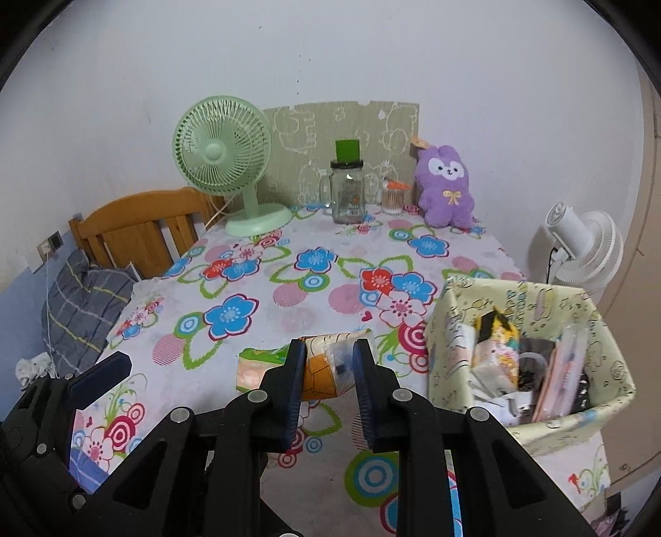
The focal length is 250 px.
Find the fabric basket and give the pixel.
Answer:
(537, 426)

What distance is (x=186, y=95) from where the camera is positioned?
0.502 m

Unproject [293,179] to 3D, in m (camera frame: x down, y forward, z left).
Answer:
(-0.289, 0.662, 0.098)

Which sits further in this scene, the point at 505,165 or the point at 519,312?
the point at 505,165

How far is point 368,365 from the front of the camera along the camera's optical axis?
9.7 centimetres

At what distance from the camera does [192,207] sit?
2.263 ft

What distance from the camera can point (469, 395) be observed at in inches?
5.12

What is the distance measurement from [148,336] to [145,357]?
0.044 m

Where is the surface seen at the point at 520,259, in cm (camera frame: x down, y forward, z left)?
(-8.5, 70.8, -67.5)

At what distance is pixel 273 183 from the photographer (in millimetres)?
673

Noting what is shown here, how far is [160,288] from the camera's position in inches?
16.61

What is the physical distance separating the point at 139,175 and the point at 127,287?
0.421 m

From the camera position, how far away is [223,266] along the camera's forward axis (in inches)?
18.38

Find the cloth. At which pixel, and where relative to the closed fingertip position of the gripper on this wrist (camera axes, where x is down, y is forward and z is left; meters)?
[289, 298], offset (-0.015, 0.247, 0.059)

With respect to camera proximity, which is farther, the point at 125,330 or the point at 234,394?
the point at 125,330

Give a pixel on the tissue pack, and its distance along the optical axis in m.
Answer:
[326, 368], 0.116 m

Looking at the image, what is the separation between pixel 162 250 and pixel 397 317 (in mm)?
892

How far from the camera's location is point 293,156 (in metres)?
0.623

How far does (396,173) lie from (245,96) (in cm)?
46.3

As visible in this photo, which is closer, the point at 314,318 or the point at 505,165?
the point at 314,318
